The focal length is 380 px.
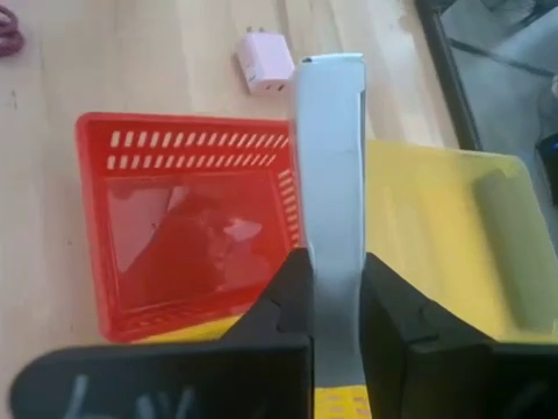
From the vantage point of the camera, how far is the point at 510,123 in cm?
217.3

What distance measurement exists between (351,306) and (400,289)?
0.018 meters

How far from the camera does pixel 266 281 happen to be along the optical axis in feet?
0.904

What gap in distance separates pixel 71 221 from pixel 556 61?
3.762 m

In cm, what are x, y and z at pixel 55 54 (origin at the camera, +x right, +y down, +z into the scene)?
(-14.3, -10.0, 25.3)

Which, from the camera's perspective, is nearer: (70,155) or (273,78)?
(70,155)

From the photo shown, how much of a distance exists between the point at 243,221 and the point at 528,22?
3.585 metres

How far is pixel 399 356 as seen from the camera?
68 millimetres

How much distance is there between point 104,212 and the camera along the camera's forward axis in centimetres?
23.0

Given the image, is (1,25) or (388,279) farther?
(1,25)

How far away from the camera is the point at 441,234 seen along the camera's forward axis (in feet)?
1.265

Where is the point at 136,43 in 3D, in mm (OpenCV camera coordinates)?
(-103, -121, 284)

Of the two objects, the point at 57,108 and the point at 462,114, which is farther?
the point at 462,114

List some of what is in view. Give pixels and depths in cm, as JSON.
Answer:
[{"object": "white printed packet", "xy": [328, 151], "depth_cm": 9.1}, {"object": "red basket", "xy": [186, 221], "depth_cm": 26.2}]

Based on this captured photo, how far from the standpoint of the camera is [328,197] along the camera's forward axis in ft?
0.303

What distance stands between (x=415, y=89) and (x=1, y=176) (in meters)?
0.407

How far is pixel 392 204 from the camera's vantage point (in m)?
0.363

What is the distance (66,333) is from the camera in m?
0.212
